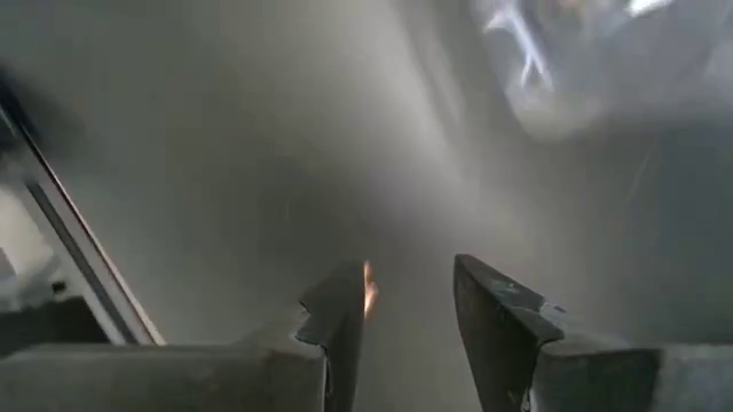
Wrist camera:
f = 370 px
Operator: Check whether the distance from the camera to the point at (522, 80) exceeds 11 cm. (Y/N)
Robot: Y.
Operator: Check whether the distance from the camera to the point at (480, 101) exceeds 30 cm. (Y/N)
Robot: N.
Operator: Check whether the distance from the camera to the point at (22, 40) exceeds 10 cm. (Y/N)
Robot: Y.
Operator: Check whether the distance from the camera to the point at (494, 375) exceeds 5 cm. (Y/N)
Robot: Y.
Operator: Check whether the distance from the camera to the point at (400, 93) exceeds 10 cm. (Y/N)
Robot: Y.
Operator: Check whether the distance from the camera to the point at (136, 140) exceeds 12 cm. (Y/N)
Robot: Y.
